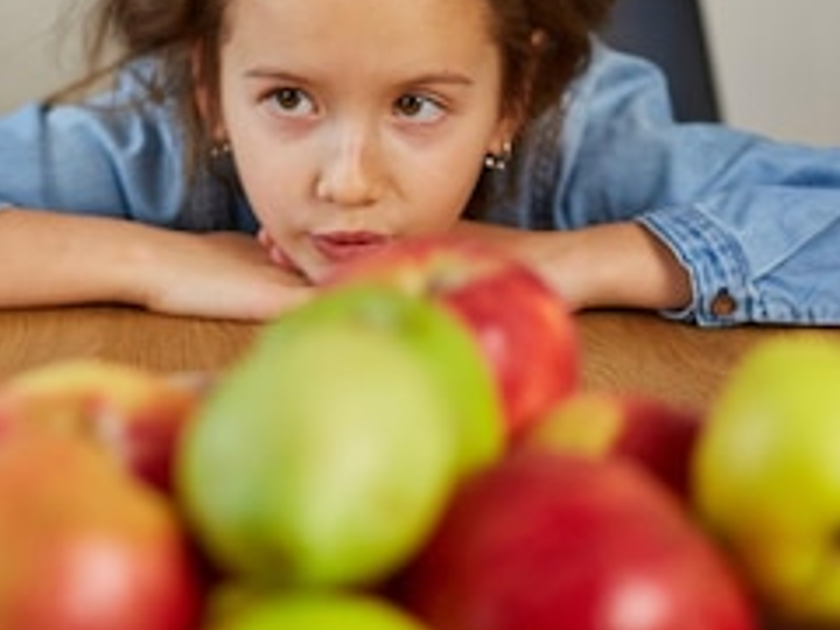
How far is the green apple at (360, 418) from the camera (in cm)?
81.0
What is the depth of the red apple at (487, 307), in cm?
95.0
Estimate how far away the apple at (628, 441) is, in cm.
93.3
